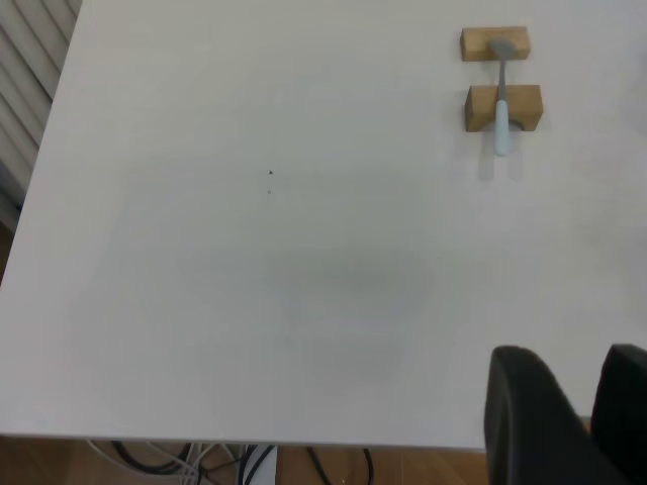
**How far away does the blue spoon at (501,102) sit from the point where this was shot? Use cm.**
52.4 cm

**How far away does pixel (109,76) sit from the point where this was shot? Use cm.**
60.3 cm

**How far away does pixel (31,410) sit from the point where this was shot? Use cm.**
46.5 cm

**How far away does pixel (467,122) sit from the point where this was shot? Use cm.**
55.9 cm

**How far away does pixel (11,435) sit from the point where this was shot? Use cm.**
46.1 cm

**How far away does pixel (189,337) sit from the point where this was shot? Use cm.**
48.5 cm

